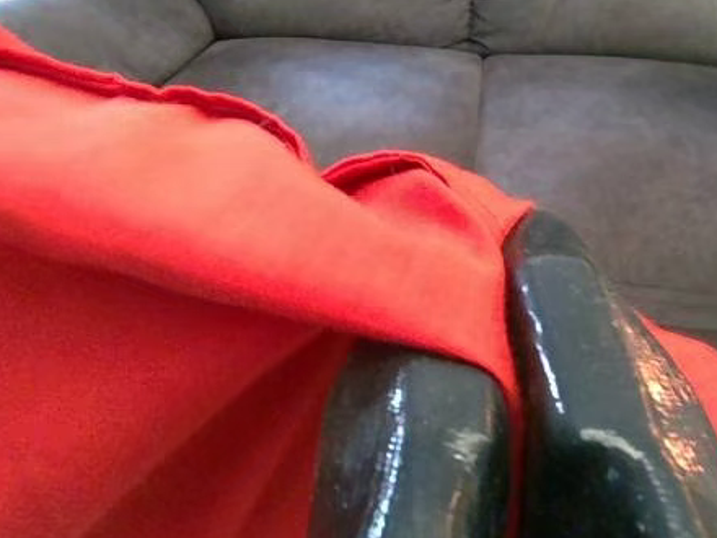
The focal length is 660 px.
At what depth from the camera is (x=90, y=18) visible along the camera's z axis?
0.886 m

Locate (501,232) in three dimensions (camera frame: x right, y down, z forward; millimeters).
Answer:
(18, -5, 83)

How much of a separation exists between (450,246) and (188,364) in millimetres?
36

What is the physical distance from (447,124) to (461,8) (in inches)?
12.38

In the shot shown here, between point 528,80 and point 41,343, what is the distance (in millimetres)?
923

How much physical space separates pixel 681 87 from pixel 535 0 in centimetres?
26.6

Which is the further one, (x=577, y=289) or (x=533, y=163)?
(x=533, y=163)

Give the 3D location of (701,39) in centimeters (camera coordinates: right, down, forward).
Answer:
(52.3, -35.0, 96.5)

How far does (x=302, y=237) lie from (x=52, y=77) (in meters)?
0.087

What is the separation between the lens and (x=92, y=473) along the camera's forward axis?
9.0cm

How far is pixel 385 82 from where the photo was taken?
2.969ft

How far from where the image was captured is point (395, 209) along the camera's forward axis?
84mm

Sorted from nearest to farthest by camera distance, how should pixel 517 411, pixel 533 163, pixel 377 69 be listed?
pixel 517 411 < pixel 533 163 < pixel 377 69

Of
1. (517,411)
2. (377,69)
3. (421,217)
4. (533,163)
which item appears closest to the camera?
(517,411)

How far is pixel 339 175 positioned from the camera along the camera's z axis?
9.5 cm

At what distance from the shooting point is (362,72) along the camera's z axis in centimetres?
92.6

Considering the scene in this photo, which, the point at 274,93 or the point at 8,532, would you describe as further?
the point at 274,93

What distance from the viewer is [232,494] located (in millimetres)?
88

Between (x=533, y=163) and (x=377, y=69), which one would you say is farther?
(x=377, y=69)

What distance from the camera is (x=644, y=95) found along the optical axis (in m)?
0.865

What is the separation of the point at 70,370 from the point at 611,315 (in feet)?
0.228

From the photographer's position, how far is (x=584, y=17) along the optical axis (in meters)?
0.988

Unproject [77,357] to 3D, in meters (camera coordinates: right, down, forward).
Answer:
(-0.038, 0.012, 0.089)
